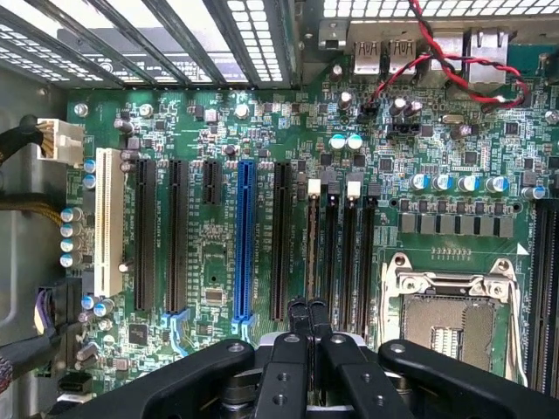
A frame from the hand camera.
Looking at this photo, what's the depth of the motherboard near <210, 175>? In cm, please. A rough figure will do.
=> Around 20 centimetres
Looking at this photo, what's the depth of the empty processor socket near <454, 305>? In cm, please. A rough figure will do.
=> Around 19 centimetres
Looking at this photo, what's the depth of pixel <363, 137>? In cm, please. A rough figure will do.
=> Around 19 centimetres
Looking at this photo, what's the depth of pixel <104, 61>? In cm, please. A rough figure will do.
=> Around 17 centimetres
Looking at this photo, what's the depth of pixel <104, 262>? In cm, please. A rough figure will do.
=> Around 20 centimetres
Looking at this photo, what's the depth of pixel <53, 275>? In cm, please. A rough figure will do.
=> Around 21 centimetres
